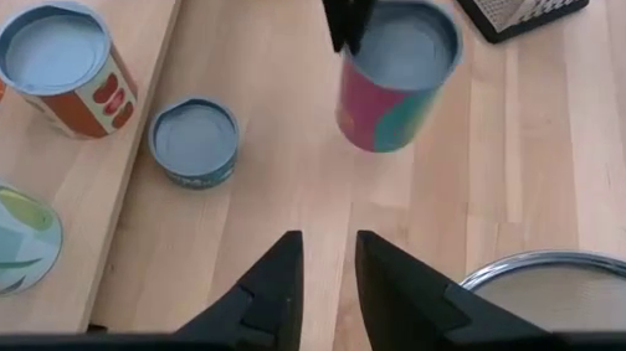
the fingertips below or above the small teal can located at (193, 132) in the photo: below
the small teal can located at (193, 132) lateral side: left
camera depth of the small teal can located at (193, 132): 12 in
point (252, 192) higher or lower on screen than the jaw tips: higher
